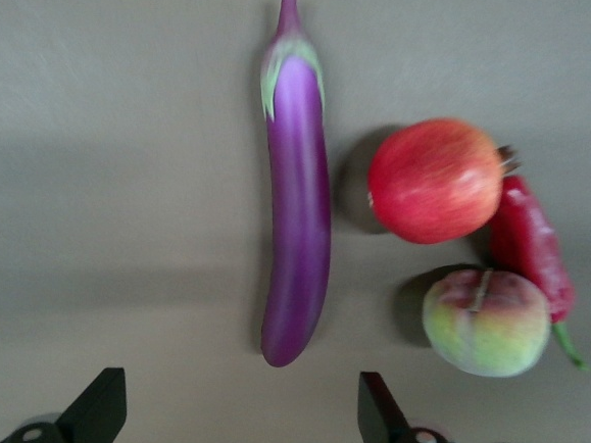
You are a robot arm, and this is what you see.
[request] Which one, up or down in the camera frame, makes the tool point straight at the chili pepper seen at (x=524, y=237)?
[reply] up
[request] What's the end-effector-frame vertical offset between the gripper's line and the eggplant seen at (x=290, y=77), in centimeters? A rough figure will do. Positive means down.
[reply] -15
[request] Estimate the left/right move needed to align the gripper with the apple seen at (x=485, y=316). Answer in centimeters. A rough figure will do. Positive means right.
[reply] +16
